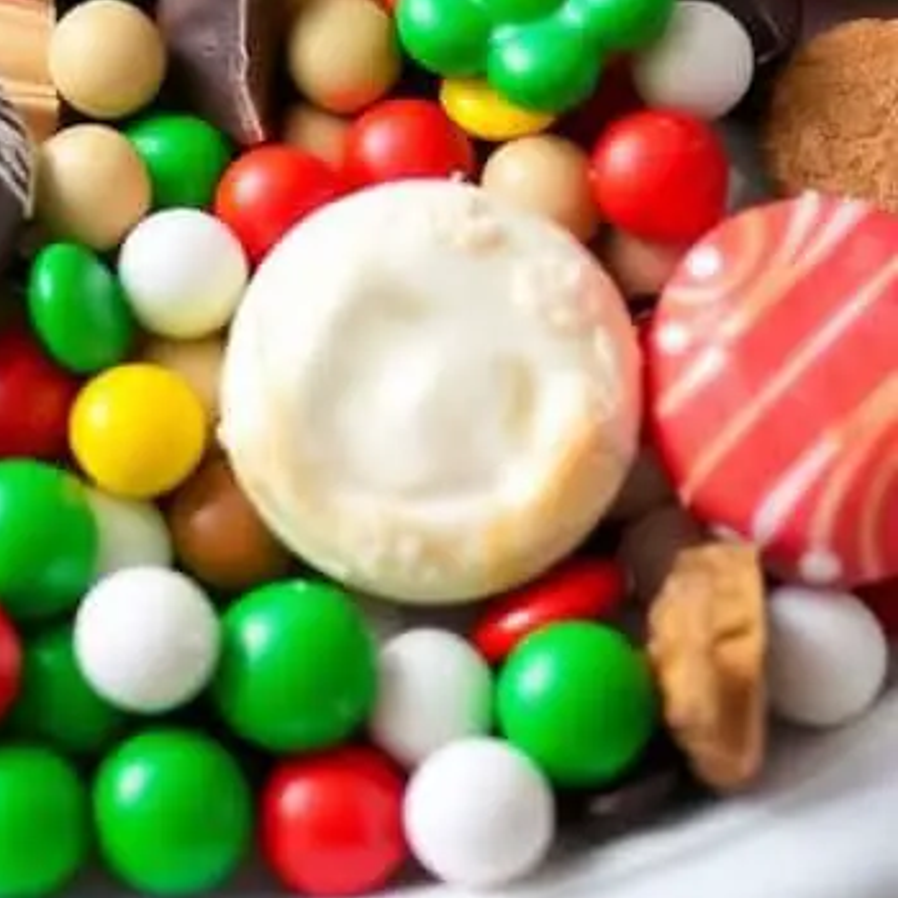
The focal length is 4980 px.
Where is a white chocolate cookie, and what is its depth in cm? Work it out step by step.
Position in the image: (432, 391)
Edges: (273, 250), (588, 529)
Apparent span = √((588 − 273)² + (529 − 250)²) = 421 px
True span ≈ 5.3 cm
Depth = focal length × true span / apparent span = 4980 × 5.3 / 421 = 62.7 cm
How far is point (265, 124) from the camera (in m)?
0.667
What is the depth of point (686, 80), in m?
0.662
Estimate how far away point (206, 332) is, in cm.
64.7
